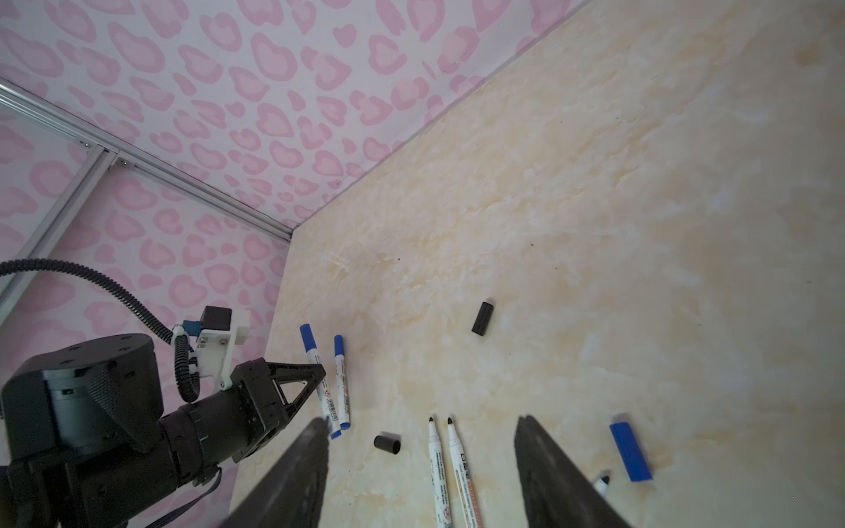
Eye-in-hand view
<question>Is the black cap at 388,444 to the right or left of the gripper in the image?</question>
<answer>Left</answer>
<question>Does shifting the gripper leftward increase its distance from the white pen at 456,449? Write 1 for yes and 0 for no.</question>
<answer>1</answer>
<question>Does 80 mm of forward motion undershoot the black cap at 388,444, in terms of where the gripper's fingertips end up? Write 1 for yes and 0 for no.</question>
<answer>1</answer>
